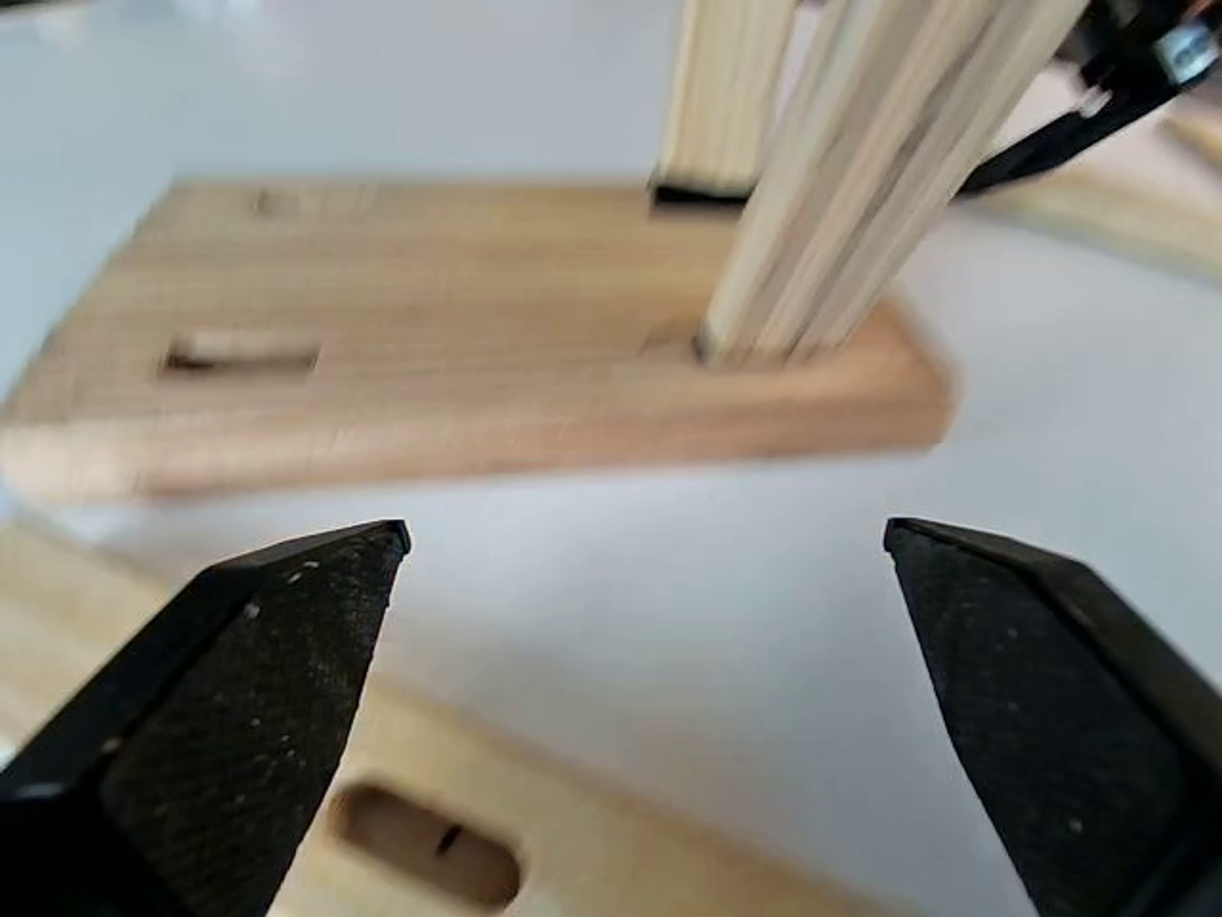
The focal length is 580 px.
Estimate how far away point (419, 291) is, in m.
0.166
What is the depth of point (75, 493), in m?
0.137
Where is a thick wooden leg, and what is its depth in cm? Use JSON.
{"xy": [909, 85], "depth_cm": 9.9}
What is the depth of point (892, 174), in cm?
11.2
